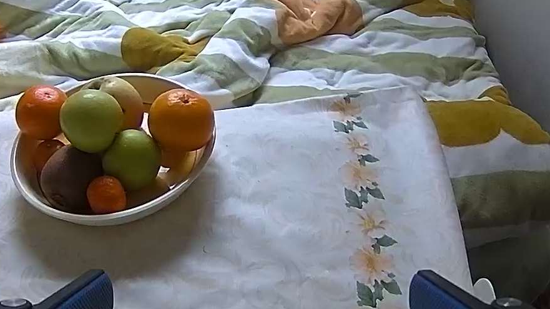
1. To slide the brown kiwi to the nearest side edge of the photo, which way should it move, left or right?
left
2. Does the brown kiwi fall inside the left half of the frame?
yes
